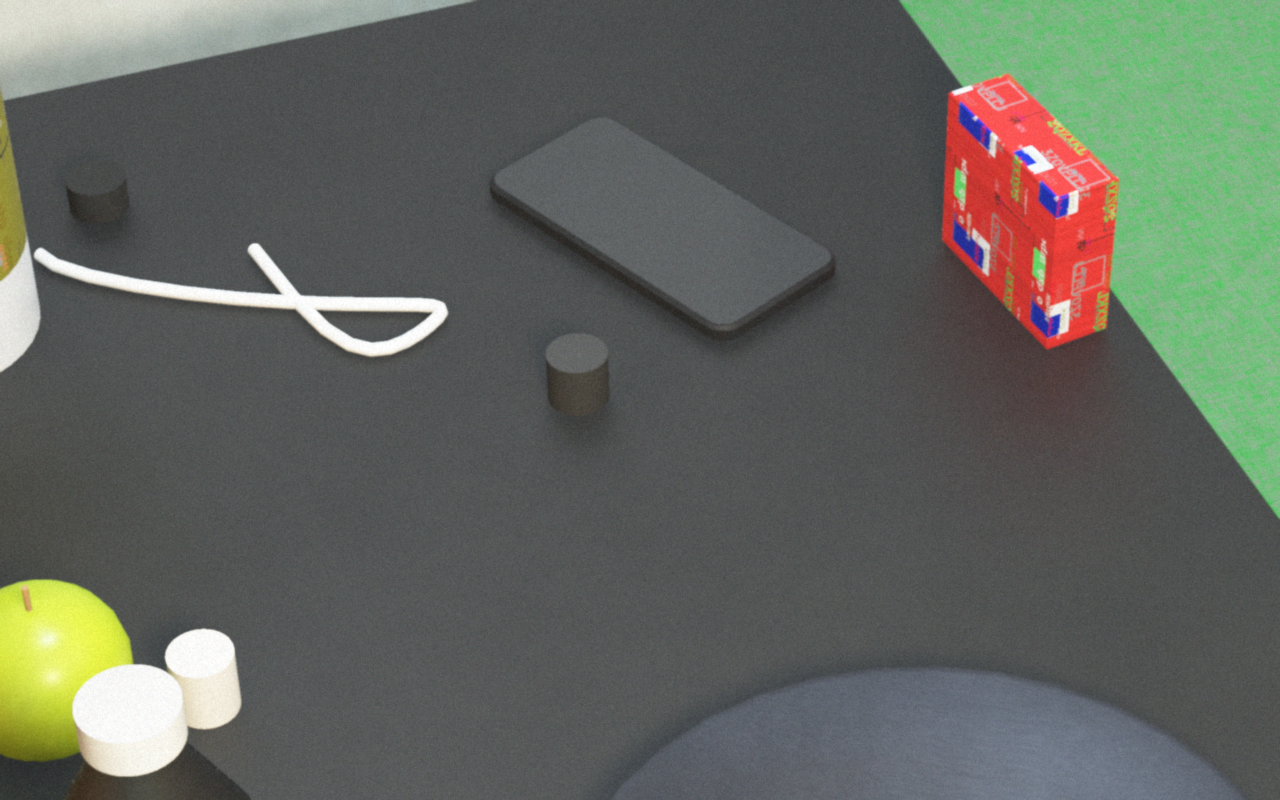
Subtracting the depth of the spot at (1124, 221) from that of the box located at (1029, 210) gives -1.5 m.
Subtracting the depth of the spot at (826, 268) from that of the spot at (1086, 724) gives -0.2 m.
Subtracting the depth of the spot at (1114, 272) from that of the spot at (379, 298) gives -1.4 m.
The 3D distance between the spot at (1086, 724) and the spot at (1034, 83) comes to 1.9 m.
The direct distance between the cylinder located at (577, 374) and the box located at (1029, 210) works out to 0.2 m.
